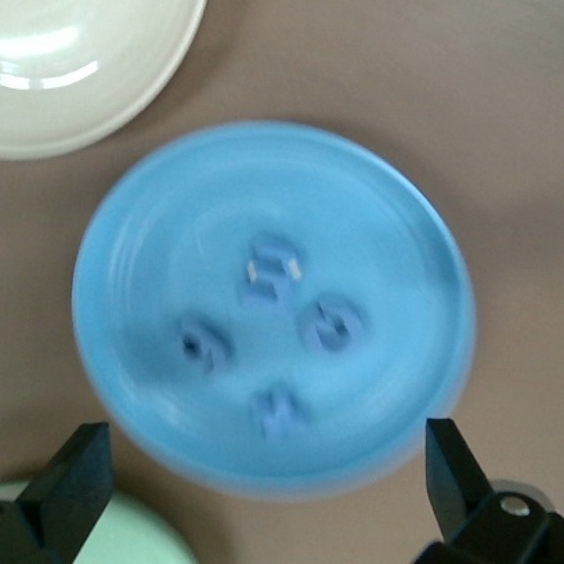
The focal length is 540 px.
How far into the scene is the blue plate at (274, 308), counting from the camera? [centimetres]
29 centimetres.
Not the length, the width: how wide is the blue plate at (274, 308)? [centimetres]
20 centimetres.
